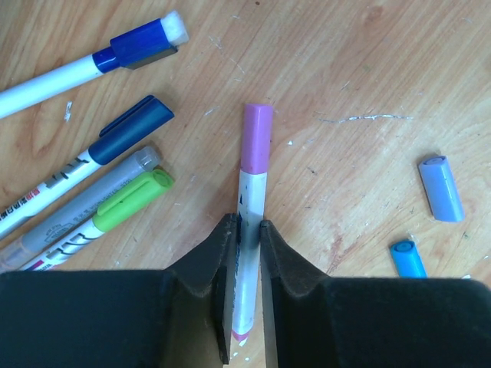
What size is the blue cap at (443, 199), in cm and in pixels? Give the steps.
Physical span ≈ 3.2 cm
Edge pixels: (431, 158), (451, 222)
Span in the image = √((451 − 431)² + (222 − 158)²) = 67 px
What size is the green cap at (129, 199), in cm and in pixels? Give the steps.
Physical span ≈ 4.3 cm
Edge pixels: (94, 225), (166, 173)
Span in the image = √((166 − 94)² + (225 − 173)²) = 89 px
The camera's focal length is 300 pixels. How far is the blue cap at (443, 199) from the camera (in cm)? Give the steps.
Depth = focal length × physical span ÷ span in the image = 300 × 3.2 ÷ 67 = 14.3 cm
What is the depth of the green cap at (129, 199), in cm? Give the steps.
Depth = focal length × physical span ÷ span in the image = 300 × 4.3 ÷ 89 = 14.5 cm
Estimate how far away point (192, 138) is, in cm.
14.2
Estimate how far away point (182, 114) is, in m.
0.14
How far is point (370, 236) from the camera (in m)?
0.15
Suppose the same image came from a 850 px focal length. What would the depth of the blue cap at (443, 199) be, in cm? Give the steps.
Depth = focal length × physical span ÷ span in the image = 850 × 3.2 ÷ 67 = 40.6 cm
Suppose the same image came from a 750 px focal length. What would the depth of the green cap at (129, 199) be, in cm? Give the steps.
Depth = focal length × physical span ÷ span in the image = 750 × 4.3 ÷ 89 = 36.2 cm
